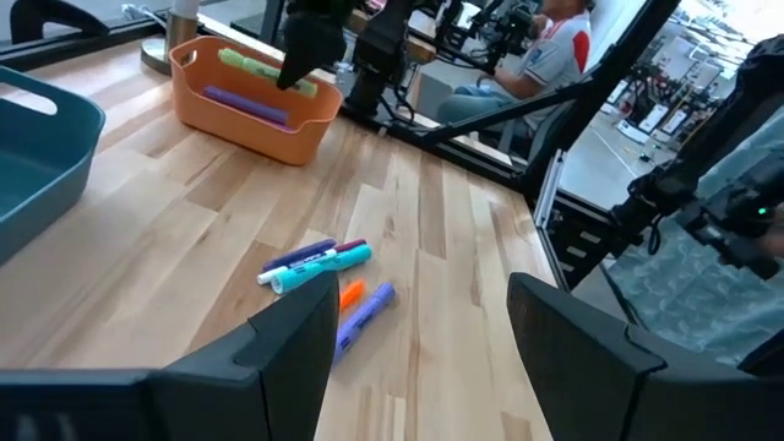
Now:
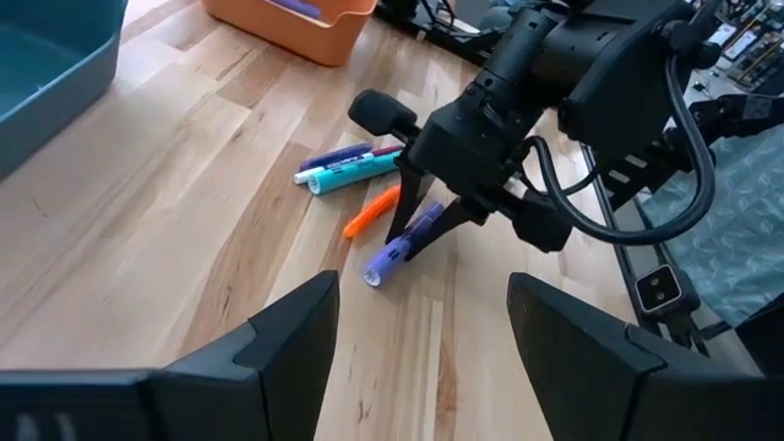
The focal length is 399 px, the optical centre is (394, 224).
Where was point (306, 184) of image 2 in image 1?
[269, 284]
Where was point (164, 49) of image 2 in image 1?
[137, 157]
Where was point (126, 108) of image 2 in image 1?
[95, 217]
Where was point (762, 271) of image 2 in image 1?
[727, 332]
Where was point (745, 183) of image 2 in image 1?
[696, 248]
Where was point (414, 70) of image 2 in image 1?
[376, 164]
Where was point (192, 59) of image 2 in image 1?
[163, 165]
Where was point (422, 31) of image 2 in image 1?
[383, 127]
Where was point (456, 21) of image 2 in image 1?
[415, 115]
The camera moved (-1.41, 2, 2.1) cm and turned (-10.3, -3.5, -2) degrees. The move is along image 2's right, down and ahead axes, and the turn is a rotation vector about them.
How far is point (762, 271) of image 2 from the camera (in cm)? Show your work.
Same point in image 1: (727, 332)
Lens distortion: small
Without the rotation = (727, 332) rotated by (10.3, 3.5, 2) degrees = (755, 274)
Disparity in x = 755 - 762 = -7 px, too small to triangulate
Estimated depth ~ 195.4 cm
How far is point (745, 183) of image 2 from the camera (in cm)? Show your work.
Same point in image 1: (696, 248)
Lens distortion: small
Without the rotation = (696, 248) rotated by (10.3, 3.5, 2) degrees = (737, 187)
Disparity in x = 737 - 745 = -8 px, too small to triangulate
Estimated depth ~ 212.6 cm
